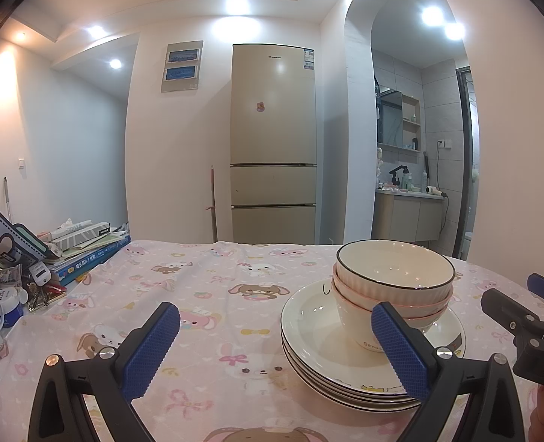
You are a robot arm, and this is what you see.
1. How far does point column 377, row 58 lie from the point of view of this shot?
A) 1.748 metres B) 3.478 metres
A
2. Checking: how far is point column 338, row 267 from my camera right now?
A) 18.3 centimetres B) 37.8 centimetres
A
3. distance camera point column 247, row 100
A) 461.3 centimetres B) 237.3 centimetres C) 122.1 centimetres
C
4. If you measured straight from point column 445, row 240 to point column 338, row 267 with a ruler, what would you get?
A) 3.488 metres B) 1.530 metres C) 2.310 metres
C
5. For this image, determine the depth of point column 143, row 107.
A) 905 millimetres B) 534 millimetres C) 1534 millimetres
C
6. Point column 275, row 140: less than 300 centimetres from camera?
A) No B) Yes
B
